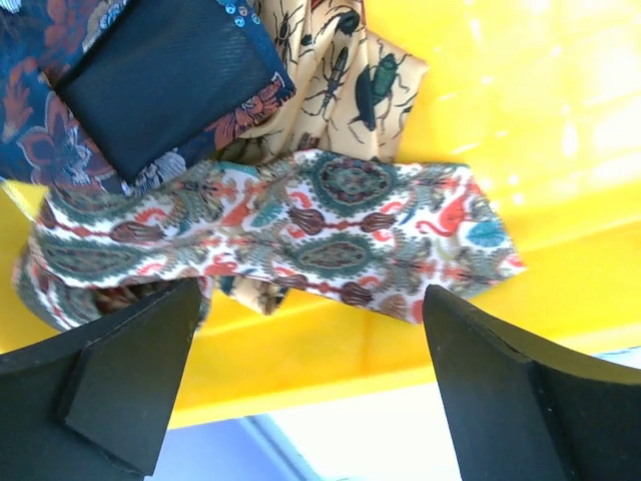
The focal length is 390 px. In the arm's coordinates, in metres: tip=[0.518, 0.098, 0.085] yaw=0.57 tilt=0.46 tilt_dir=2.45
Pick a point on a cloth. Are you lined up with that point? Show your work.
Cloth: at (357, 232)
Where the gripper would land: (322, 249)
Error right in the image ≈ 0.016 m
Error up in the image ≈ 0.009 m
Image right, in the arm's axes = (cos(yaw), sin(yaw)) = (cos(0.57), sin(0.57)) = (0.842, 0.540)
Image up, in the arm's axes = (-sin(yaw), cos(yaw)) = (-0.540, 0.842)
Move = error right × image right + error up × image up = 0.016 × (0.842, 0.540) + 0.009 × (-0.540, 0.842) = (0.009, 0.016) m
New position = tip + move = (0.518, 0.098) + (0.009, 0.016) = (0.527, 0.114) m
Length of the move = √(0.009² + 0.016²) = 0.018 m
Lined up (within 0.02 m)? 0.018 < 0.02, so yes
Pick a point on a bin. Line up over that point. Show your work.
Bin: at (531, 94)
Where the gripper would land: (322, 249)
Error right in the image ≈ 0.085 m
Error up in the image ≈ 0.068 m
Image right, in the arm's axes = (cos(yaw), sin(yaw)) = (cos(0.57), sin(0.57)) = (0.842, 0.540)
Image up, in the arm's axes = (-sin(yaw), cos(yaw)) = (-0.540, 0.842)
Move = error right × image right + error up × image up = 0.085 × (0.842, 0.540) + 0.068 × (-0.540, 0.842) = (0.035, 0.103) m
New position = tip + move = (0.518, 0.098) + (0.035, 0.103) = (0.553, 0.201) m
Length of the move = √(0.035² + 0.103²) = 0.109 m
Lined up before moving (within 0.02 m)? 0.109 ≥ 0.02, so no
